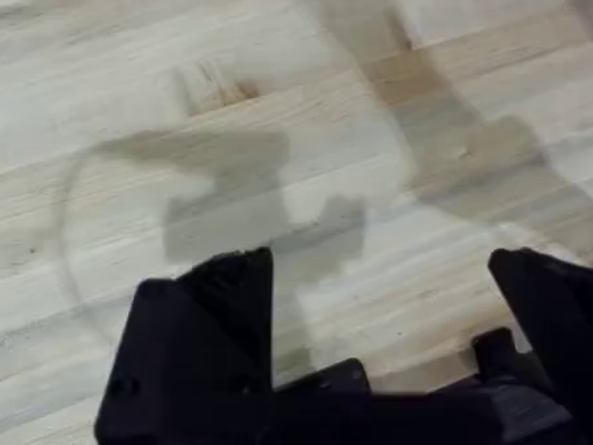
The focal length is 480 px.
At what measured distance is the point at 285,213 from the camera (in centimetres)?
48.8

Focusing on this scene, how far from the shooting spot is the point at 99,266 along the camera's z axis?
0.454 m

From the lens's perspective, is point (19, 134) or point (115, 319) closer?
point (19, 134)

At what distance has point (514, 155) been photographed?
537 mm

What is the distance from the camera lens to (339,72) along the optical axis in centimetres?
48.7

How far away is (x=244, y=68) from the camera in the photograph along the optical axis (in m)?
0.466

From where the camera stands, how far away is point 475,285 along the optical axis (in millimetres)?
543

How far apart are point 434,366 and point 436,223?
15.9 centimetres

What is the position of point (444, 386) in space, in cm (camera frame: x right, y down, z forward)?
(16.5, 18.4, 54.9)

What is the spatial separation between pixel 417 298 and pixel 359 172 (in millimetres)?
152

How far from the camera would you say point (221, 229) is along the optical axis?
0.476m

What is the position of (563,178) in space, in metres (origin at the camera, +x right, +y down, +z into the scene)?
(0.297, -0.049, 0.553)

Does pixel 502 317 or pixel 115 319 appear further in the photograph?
pixel 502 317

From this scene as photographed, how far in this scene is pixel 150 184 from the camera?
45.7cm

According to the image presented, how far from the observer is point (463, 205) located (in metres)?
0.530

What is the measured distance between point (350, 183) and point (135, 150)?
0.707ft

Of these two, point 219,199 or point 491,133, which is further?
point 491,133

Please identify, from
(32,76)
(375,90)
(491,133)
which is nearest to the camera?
(32,76)

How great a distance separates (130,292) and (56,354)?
0.300 ft

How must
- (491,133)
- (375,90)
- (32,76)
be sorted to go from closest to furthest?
(32,76) → (375,90) → (491,133)

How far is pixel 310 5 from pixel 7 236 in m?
0.362

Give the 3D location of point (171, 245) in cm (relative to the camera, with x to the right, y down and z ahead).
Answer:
(-12.3, 2.3, 46.7)

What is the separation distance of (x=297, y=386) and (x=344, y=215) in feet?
0.605
